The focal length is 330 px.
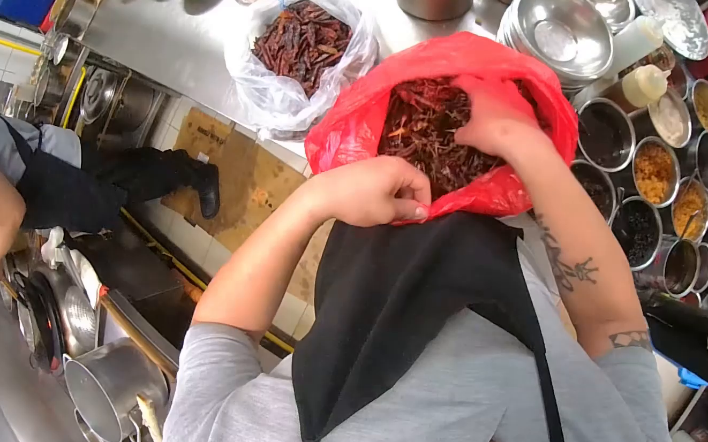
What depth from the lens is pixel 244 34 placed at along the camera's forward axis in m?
0.491

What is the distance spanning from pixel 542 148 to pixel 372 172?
18.2 centimetres

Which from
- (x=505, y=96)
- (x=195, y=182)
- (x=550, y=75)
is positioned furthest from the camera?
(x=195, y=182)

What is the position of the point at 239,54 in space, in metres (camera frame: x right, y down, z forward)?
(-0.205, -0.283, 0.490)

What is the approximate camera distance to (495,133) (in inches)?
12.77

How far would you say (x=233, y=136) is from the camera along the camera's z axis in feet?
4.798

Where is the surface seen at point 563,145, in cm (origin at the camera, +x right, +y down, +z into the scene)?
(23.0, -8.6, 30.6)

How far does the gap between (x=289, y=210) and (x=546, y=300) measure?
0.906ft

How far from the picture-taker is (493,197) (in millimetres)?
368

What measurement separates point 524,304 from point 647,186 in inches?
15.32

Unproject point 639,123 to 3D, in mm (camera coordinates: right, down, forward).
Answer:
(523, -187, 419)

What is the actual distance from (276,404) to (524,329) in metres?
0.201

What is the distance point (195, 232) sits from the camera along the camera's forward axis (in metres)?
1.574

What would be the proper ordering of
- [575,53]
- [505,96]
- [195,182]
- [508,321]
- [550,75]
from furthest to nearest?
[195,182] > [575,53] > [505,96] > [550,75] > [508,321]

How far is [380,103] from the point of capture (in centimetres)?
41.2

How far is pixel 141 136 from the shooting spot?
1439 mm

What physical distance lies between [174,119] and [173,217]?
513 millimetres

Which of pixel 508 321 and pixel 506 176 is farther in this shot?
pixel 506 176

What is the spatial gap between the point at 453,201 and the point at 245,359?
295 millimetres

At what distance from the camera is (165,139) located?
1.542 metres

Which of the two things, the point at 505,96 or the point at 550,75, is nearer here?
the point at 550,75

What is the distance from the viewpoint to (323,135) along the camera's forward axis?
38.1 centimetres

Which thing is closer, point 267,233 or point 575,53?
point 267,233
